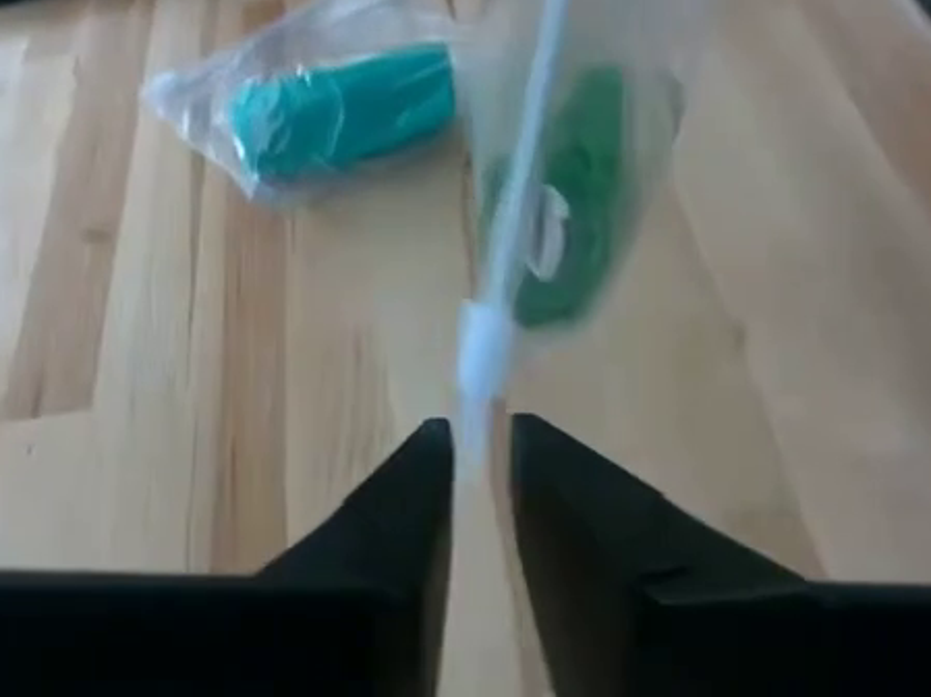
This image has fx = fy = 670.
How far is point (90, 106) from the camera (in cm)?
39.3
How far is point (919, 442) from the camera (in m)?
0.226
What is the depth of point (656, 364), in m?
0.256
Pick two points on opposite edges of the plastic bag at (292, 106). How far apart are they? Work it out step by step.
Real span: about 15.5 cm
Opposite edges: (204, 153), (452, 23)
Span in pixels = sqrt((452 - 204)^2 + (153 - 23)^2) = 280 px
